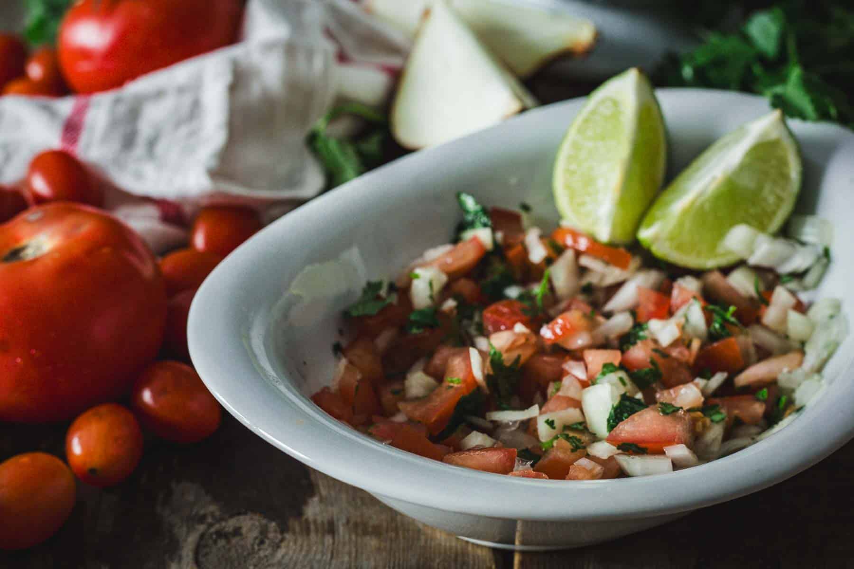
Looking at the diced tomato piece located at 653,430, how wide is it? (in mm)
11
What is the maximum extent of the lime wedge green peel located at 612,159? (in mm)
50
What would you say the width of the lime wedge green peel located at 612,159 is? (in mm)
31
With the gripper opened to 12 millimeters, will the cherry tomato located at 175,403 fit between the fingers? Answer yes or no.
No
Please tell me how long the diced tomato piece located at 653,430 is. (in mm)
21
